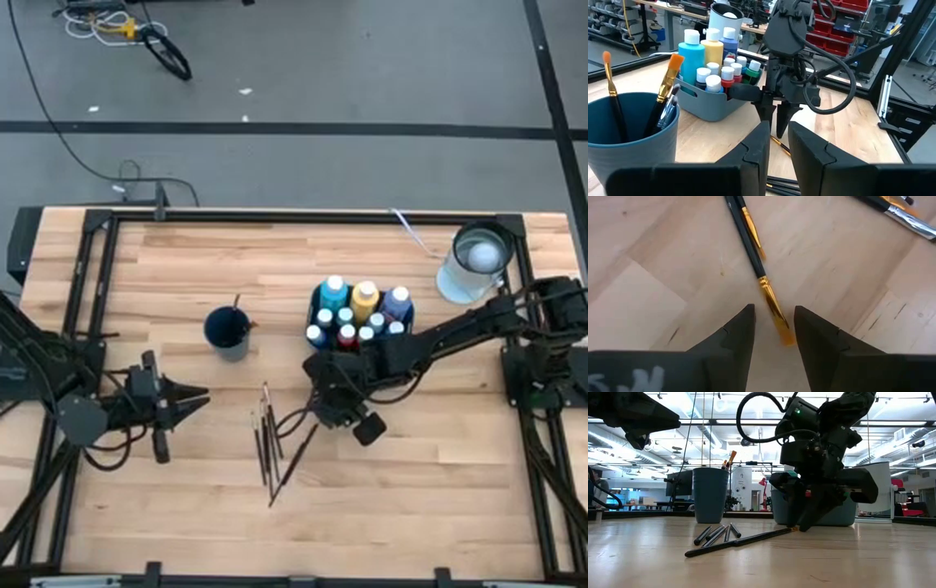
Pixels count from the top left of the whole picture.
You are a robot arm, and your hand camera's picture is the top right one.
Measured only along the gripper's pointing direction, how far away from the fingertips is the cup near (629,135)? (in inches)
3.2

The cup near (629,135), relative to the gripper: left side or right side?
left

